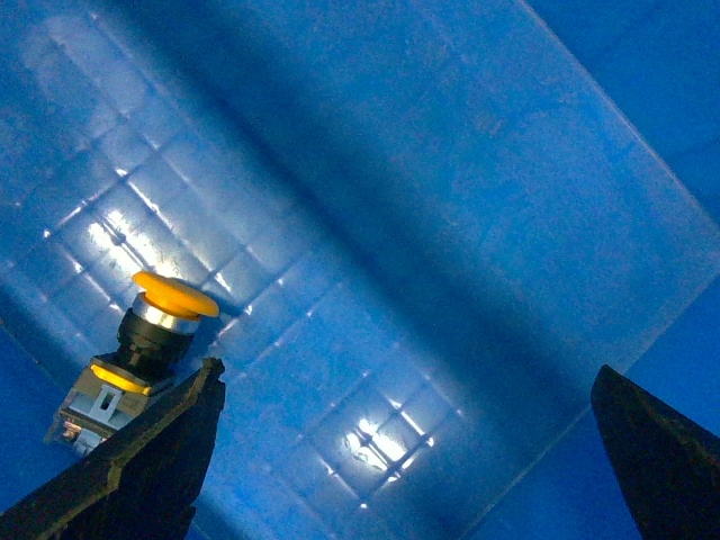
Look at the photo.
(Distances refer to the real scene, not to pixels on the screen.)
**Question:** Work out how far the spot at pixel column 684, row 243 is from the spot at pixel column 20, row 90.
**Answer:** ~0.335 m

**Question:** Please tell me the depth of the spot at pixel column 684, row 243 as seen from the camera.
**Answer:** ~0.231 m

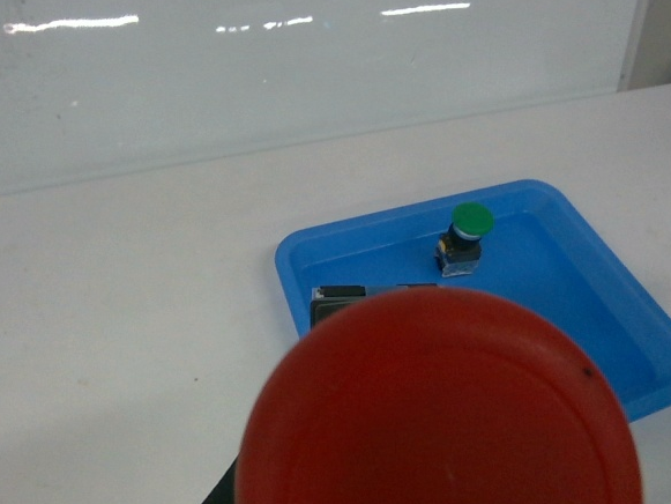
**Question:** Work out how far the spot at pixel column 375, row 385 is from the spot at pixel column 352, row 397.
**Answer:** ~0.004 m

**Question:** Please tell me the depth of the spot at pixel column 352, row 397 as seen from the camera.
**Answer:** ~0.065 m

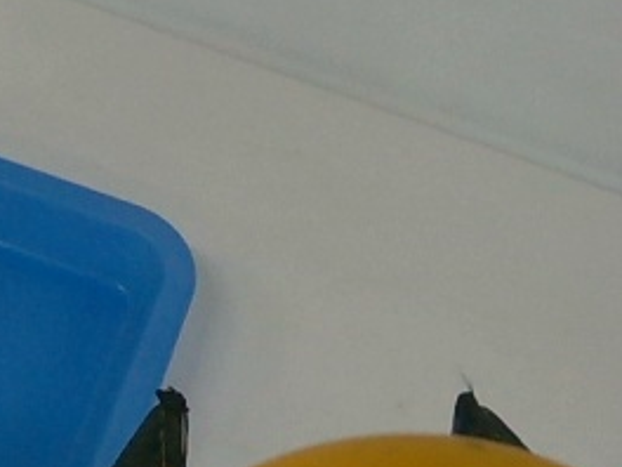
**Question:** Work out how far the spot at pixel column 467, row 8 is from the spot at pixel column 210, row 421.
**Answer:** ~0.281 m

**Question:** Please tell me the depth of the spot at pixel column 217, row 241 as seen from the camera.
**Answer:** ~0.436 m

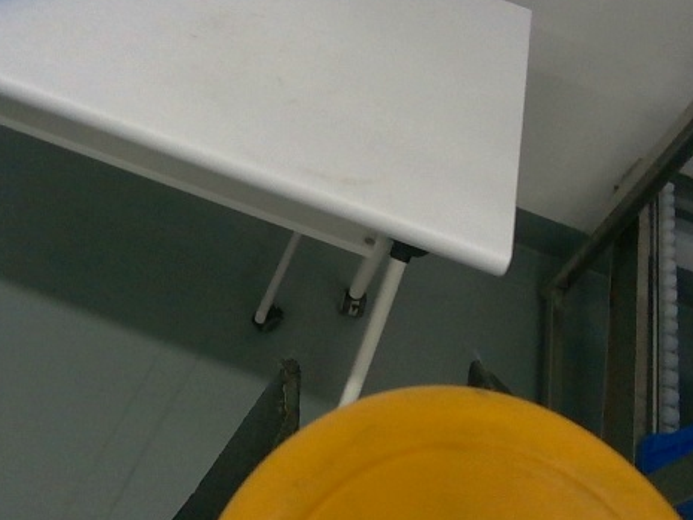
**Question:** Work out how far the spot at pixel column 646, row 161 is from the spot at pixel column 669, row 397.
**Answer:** ~0.434 m

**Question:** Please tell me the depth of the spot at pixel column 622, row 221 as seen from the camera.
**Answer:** ~1.218 m

